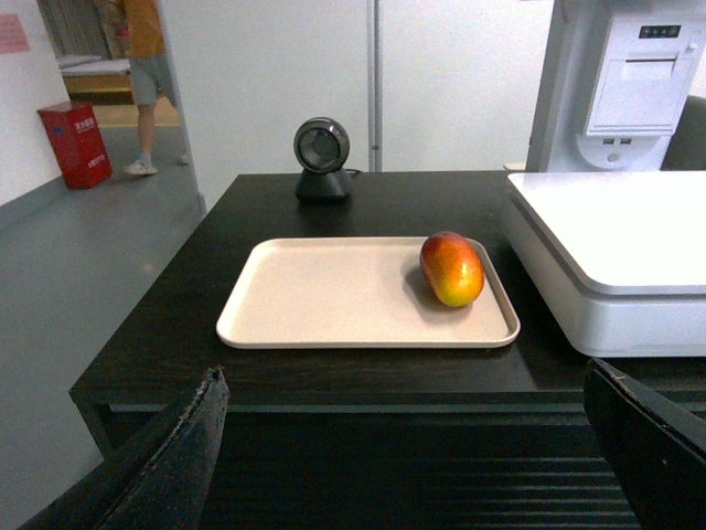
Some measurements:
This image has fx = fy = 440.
Query: Planning a pinch grasp: is the mango at [451, 269] narrower than the 10 cm finger gap?
Result: yep
